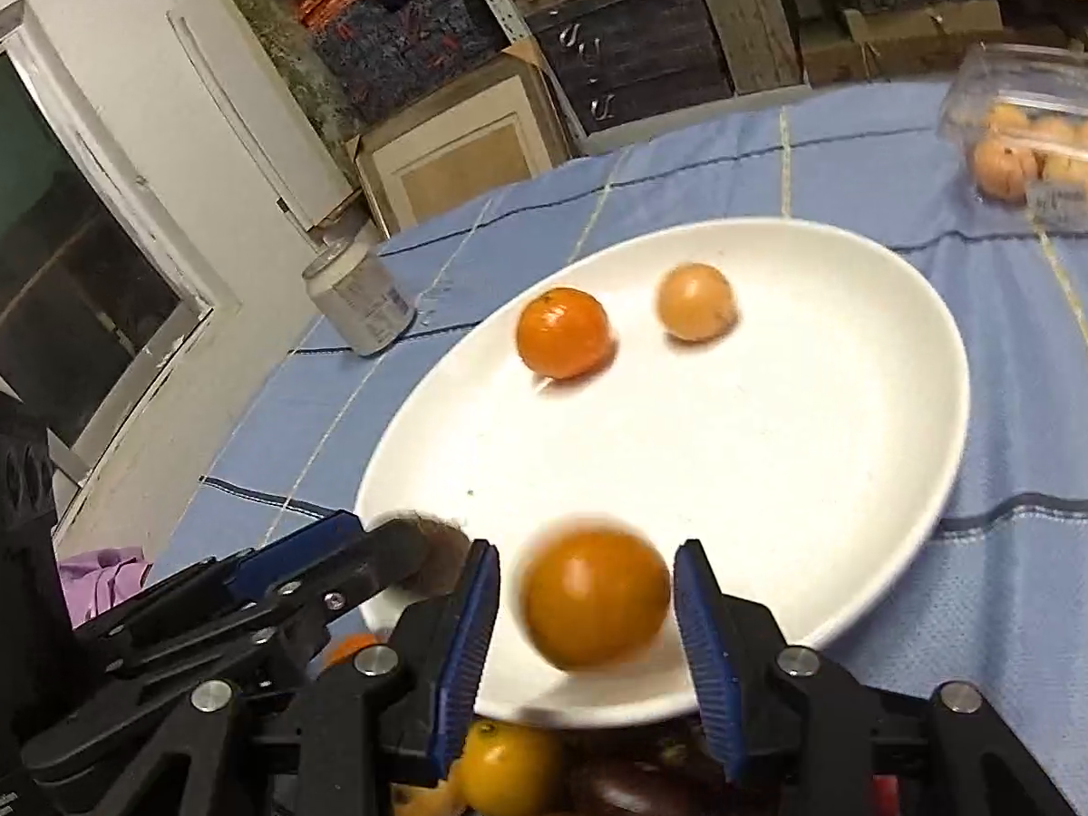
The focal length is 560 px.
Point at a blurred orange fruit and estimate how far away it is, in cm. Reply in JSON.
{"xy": [597, 599], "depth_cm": 12.1}
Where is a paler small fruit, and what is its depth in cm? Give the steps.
Location: (694, 302)
Edges: (677, 265), (711, 341)
Apparent size = √((711 − 677)² + (341 − 265)²) = 83 px
Real size ≈ 3.9 cm
Depth = focal length × real size ÷ apparent size = 560 × 3.9 ÷ 83 = 26.3 cm
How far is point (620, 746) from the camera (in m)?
0.129
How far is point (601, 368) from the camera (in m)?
0.280
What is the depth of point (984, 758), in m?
0.051
